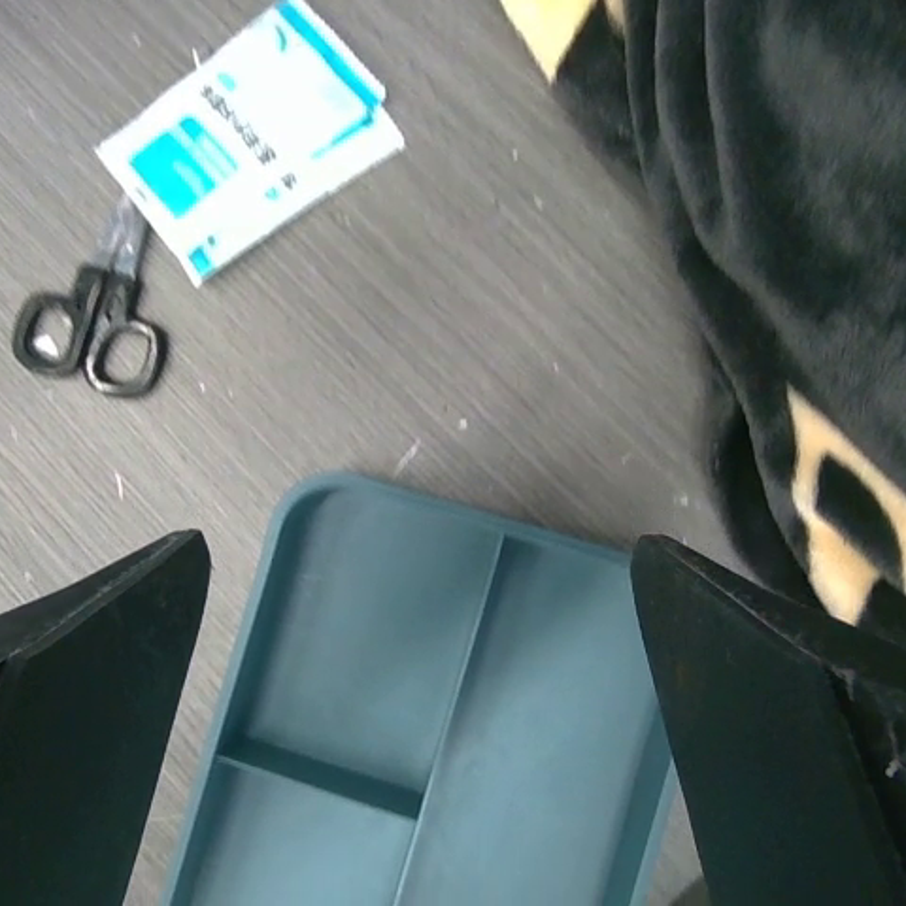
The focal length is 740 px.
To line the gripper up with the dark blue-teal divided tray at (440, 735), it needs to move 0.007 meters to the right.
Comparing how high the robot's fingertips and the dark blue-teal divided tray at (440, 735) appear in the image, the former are higher.
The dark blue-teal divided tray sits 0.277 meters from the camera.
